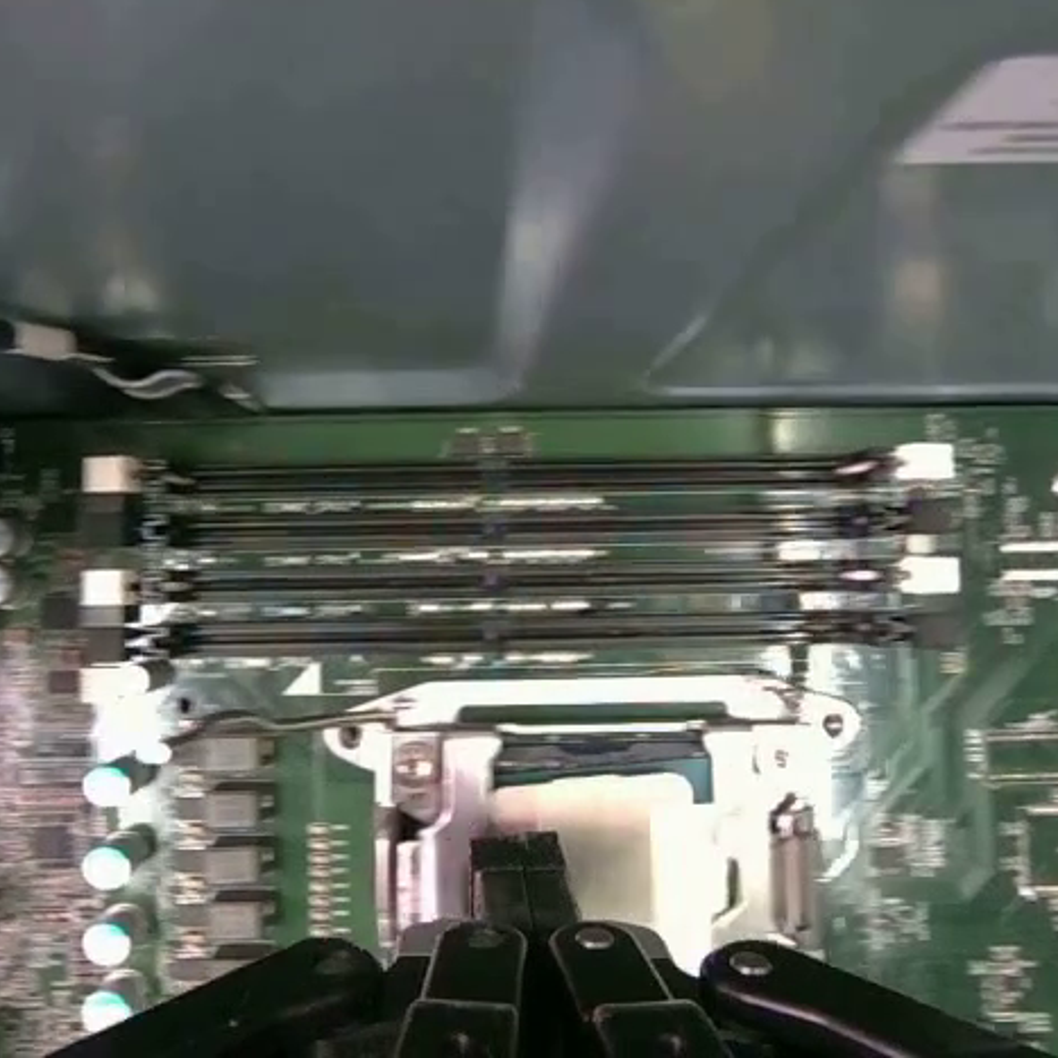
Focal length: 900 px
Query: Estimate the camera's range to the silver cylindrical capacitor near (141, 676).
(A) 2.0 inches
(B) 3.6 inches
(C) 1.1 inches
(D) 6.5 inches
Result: D
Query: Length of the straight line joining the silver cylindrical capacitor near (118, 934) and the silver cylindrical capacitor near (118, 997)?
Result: 0.5 inches
